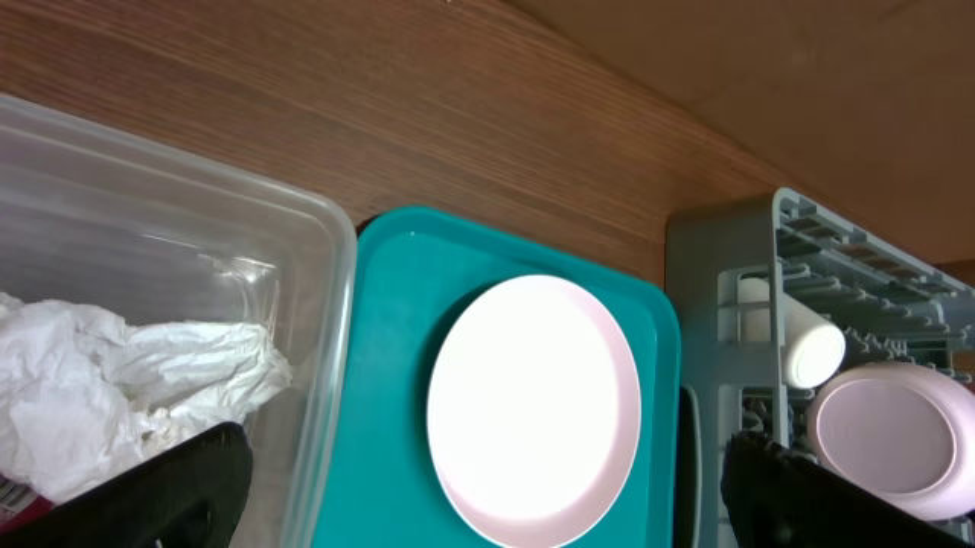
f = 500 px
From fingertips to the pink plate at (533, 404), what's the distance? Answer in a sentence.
That's about 279 millimeters.

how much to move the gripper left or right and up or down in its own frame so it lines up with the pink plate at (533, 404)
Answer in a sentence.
Move 33 millimeters right and 174 millimeters down.

